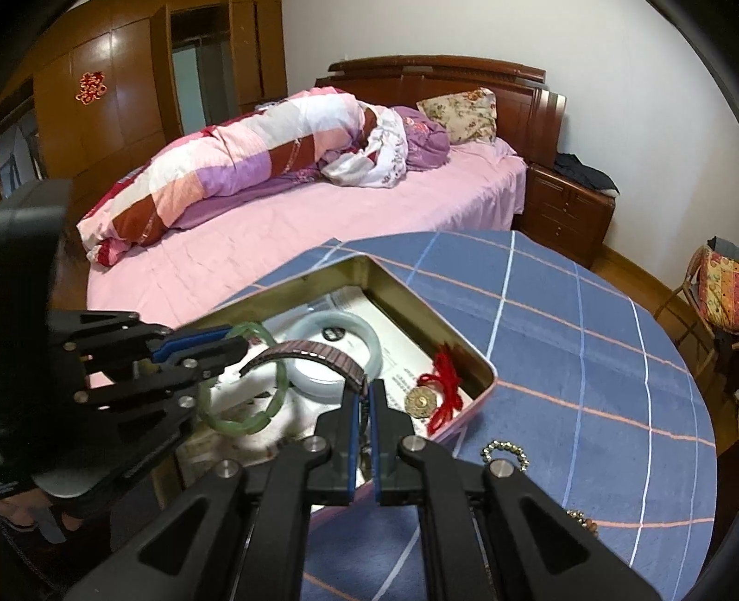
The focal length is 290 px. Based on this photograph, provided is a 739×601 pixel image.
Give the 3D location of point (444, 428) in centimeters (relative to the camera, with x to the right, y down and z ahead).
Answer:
(3.7, 6.2, 12.6)

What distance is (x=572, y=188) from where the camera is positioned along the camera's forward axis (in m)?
1.13

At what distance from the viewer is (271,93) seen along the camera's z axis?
2347 mm

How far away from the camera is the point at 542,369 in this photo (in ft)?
0.65

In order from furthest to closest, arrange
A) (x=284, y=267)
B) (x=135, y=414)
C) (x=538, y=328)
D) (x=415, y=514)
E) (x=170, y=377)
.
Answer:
(x=284, y=267) > (x=538, y=328) > (x=415, y=514) > (x=170, y=377) > (x=135, y=414)

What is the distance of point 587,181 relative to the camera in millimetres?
1116

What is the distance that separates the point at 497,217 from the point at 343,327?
108.1 centimetres

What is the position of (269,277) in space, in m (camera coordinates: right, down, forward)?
(-0.103, -0.025, 0.281)

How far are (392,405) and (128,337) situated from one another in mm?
171

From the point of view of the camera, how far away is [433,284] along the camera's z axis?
0.886 ft

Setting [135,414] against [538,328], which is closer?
[135,414]

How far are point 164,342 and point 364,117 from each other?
1073mm

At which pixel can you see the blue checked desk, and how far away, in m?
(578, 370), 0.193 m

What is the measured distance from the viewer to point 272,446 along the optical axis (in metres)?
0.16

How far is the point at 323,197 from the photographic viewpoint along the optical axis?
0.81 meters

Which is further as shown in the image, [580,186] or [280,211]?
[580,186]

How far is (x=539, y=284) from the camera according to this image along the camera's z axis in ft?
0.88

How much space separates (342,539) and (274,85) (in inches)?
135.82
